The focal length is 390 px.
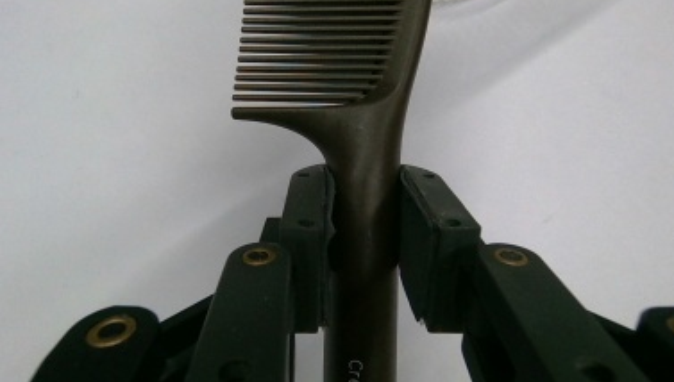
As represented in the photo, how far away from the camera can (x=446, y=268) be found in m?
0.076

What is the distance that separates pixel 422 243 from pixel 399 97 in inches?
1.32

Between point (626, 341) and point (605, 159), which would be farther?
point (605, 159)

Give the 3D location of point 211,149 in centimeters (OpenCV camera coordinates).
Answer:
(-5.2, -1.7, 16.0)

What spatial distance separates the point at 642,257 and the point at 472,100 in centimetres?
9.6

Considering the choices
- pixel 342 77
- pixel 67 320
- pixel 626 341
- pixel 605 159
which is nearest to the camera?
pixel 626 341

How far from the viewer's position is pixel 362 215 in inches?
3.57

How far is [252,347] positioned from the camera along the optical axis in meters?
0.050

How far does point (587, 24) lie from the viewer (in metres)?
0.204

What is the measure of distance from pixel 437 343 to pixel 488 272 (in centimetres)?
8.2

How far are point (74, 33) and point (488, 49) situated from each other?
7.71 inches

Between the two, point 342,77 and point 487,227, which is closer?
point 342,77

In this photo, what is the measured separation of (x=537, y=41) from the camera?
0.646 ft

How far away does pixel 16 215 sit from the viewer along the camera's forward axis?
143mm

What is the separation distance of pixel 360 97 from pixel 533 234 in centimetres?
11.0

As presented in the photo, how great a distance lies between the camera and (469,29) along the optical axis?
0.643ft

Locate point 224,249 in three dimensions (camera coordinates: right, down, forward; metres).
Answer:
(-0.042, 0.022, 0.145)

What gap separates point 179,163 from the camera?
0.156m

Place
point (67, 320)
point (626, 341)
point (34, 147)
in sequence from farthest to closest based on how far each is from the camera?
point (34, 147) > point (67, 320) > point (626, 341)

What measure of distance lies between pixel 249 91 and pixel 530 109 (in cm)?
14.3

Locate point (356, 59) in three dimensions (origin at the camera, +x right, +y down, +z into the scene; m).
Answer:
(0.004, -0.030, 0.088)

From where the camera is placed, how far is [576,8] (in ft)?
0.683

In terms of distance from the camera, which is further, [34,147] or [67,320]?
[34,147]
